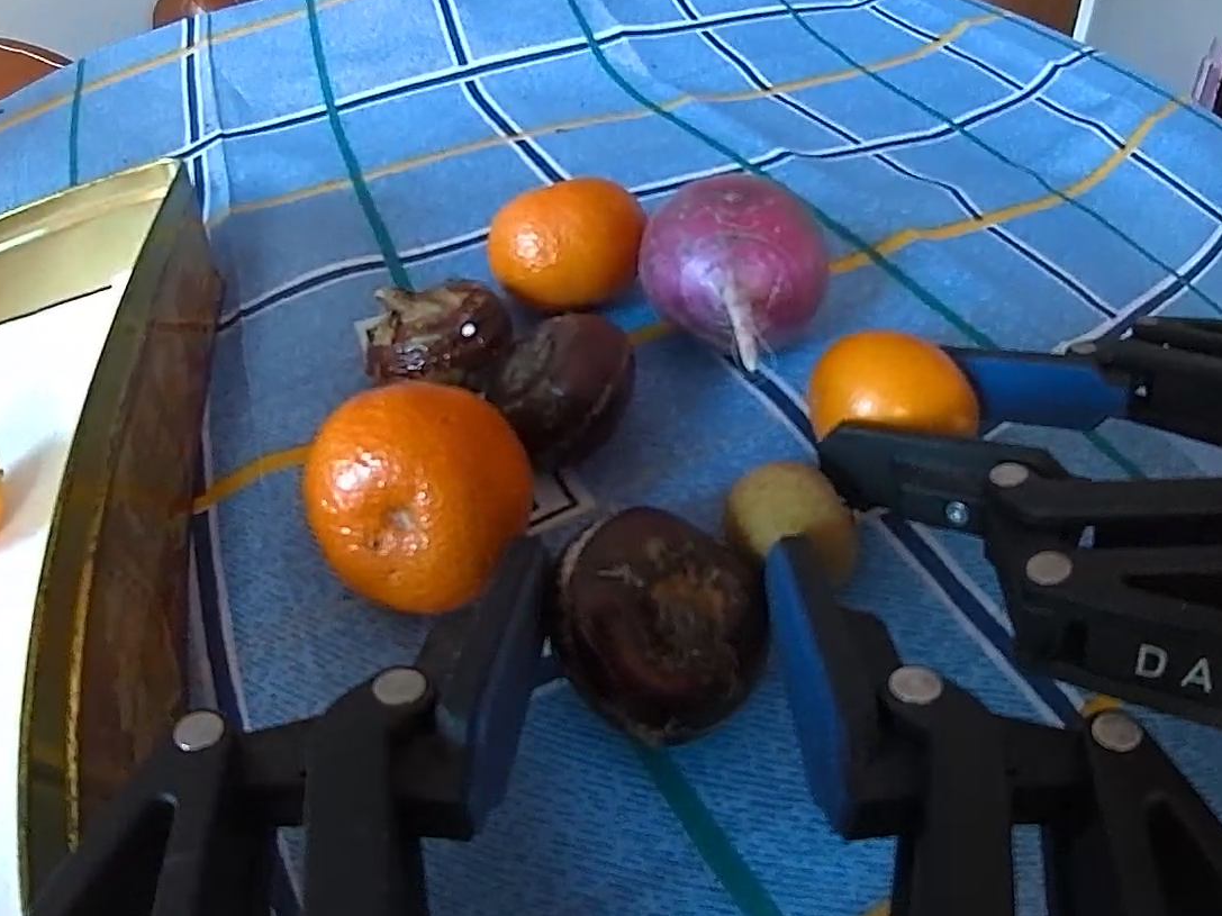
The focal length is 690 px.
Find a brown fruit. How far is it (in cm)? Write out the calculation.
Position in the image: (562, 388)
Edges: (533, 330), (608, 438)
Size in the image = sqrt((608 - 533)**2 + (438 - 330)**2) = 131 px
Physical size ~ 3.1 cm
Depth = focal length * physical size / size in the image = 690 * 3.1 / 131 = 16.3 cm
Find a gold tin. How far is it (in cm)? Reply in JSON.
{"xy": [106, 646], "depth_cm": 8.6}
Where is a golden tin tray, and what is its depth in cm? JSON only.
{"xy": [100, 281], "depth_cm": 20.1}
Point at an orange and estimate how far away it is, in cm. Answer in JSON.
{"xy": [418, 479], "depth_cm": 11.3}
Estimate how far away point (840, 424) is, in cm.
14.6
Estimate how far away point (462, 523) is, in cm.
11.5
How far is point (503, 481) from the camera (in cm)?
12.3
